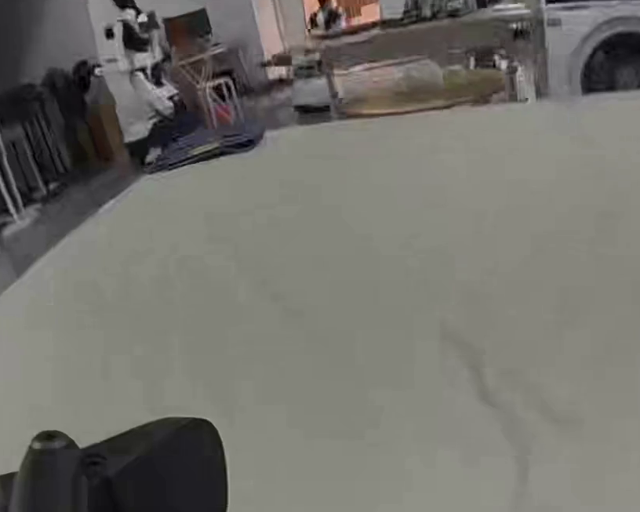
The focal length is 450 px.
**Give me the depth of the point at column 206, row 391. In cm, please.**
41.4 centimetres

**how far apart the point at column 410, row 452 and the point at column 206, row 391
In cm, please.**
20.4 centimetres

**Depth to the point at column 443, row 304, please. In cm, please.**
41.6 centimetres

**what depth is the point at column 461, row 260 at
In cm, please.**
46.4 centimetres

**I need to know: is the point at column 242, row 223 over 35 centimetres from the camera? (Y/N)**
Y

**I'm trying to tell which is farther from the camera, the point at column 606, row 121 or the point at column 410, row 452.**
the point at column 606, row 121

